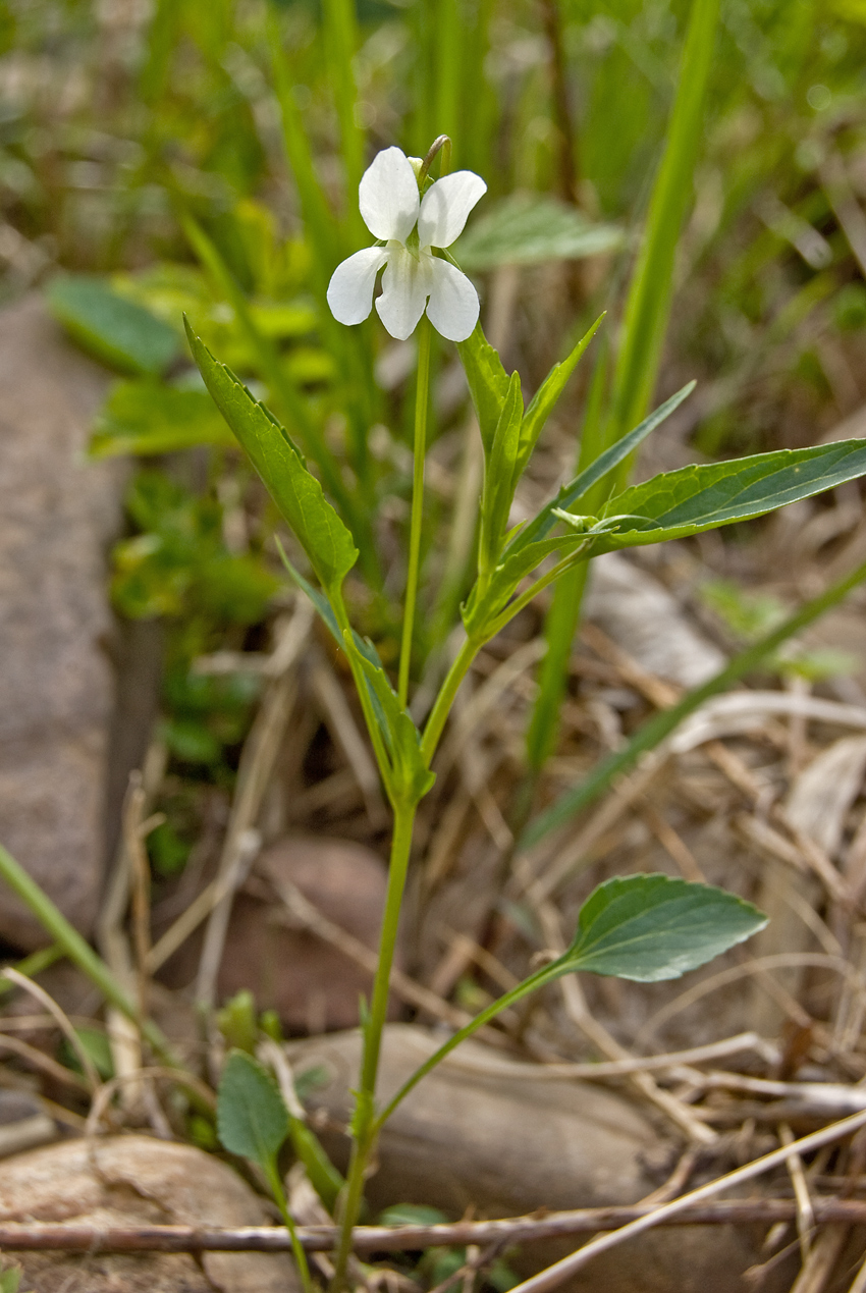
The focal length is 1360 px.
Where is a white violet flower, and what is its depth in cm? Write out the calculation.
Location: (409, 251)
Opposite edges: (400, 339), (403, 153)
Size in pixels = sqrt((403 - 400)^2 + (339 - 153)^2) = 186 px
Physical size: about 2.0 cm
Distance from the camera = focal length * physical size / size in pixels = 1360 * 2.0 / 186 = 14.6 cm
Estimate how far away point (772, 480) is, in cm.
15.1
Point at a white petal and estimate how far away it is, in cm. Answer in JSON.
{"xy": [389, 196], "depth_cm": 14.4}
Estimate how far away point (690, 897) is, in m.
0.175
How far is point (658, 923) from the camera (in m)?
0.176
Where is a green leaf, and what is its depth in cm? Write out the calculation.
Location: (279, 472)
Opposite edges: (186, 325), (346, 573)
Size in pixels = sqrt((346 - 186)^2 + (573 - 325)^2) = 295 px
Physical size: about 3.3 cm
Distance from the camera = focal length * physical size / size in pixels = 1360 * 3.3 / 295 = 15.2 cm
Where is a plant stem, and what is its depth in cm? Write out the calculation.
Location: (418, 496)
Opposite edges: (402, 702), (426, 315)
Size in pixels = sqrt((426 - 402)^2 + (702 - 315)^2) = 388 px
Physical size: about 4.4 cm
Distance from the camera = focal length * physical size / size in pixels = 1360 * 4.4 / 388 = 15.4 cm
